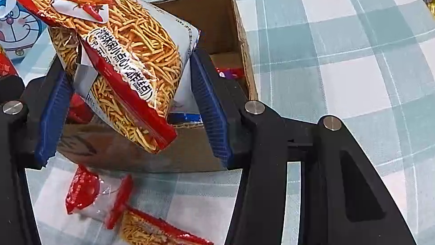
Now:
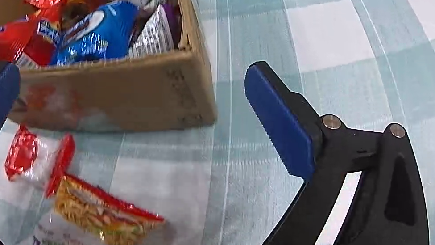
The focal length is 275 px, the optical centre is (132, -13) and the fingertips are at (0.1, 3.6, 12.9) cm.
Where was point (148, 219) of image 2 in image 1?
[201, 244]
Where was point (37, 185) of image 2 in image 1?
[96, 217]
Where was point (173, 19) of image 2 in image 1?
[239, 81]
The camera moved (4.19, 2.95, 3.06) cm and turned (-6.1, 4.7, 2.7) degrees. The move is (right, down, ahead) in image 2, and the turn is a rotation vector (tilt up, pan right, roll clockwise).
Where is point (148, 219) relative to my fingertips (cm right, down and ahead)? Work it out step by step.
In image 1: (201, 244)
Lens distortion: too large to triangulate
Depth ≈ 13.6 cm
Right of the camera ≈ 1.0 cm
Down from the camera ≈ 15.7 cm
From the fingertips = (right, down, depth) − fingertips = (1.0, 15.7, 13.6) − (0.1, 3.6, 12.9) = (0.9, 12.1, 0.7) cm
Between the fingers? no
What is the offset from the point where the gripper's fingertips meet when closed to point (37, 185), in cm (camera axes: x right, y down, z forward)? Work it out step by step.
In image 1: (96, 217)
Lens distortion: too large to triangulate
Depth ≈ 17.9 cm
Right of the camera ≈ -8.2 cm
Down from the camera ≈ 16.9 cm
From the fingertips = (right, down, depth) − fingertips = (-8.2, 16.9, 17.9) − (0.1, 3.6, 12.9) = (-8.3, 13.3, 5.0) cm
Between the fingers? no
